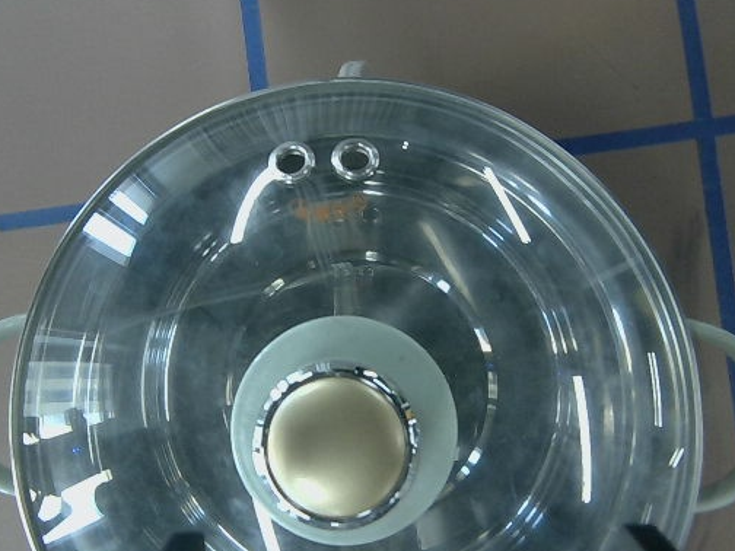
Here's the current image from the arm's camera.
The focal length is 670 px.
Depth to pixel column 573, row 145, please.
14.8 inches
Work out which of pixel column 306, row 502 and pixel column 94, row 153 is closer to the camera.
pixel column 306, row 502
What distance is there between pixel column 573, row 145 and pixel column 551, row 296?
6.1 inches
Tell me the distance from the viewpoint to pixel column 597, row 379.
9.8 inches
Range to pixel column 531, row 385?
10.2 inches
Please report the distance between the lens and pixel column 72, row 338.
10.0 inches
